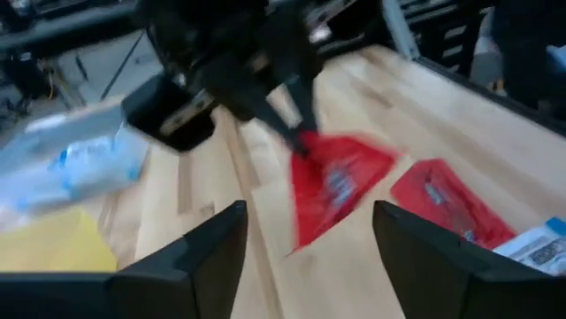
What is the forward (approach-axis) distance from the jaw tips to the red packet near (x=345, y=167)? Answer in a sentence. Counting only the direction the gripper points, the red packet near (x=345, y=167) is ahead of the jaw tips by 1.9 cm.
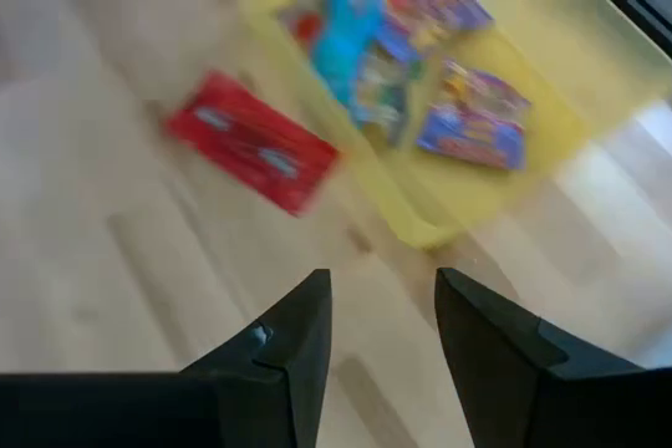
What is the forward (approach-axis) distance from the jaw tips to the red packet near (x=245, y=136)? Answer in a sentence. Counting only the direction the gripper points, the red packet near (x=245, y=136) is ahead of the jaw tips by 17.6 cm.
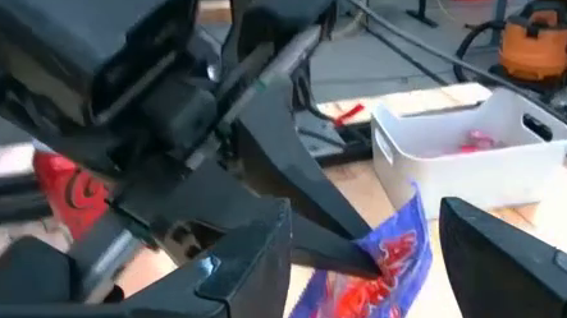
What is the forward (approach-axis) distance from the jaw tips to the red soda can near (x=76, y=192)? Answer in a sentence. Counting only the direction the gripper points, the red soda can near (x=76, y=192) is ahead of the jaw tips by 20.6 cm.
